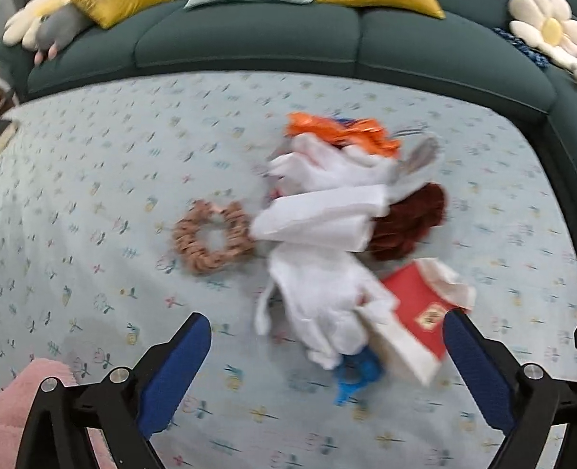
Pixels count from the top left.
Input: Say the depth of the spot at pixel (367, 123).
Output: 27.7 cm
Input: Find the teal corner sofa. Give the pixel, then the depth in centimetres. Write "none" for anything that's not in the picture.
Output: (276, 38), 66.6 cm
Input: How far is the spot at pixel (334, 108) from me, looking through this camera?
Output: 36.0 cm
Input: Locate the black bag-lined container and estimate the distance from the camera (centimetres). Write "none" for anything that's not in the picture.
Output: none
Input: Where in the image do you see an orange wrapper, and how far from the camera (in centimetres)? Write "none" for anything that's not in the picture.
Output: (338, 130), 26.8 cm
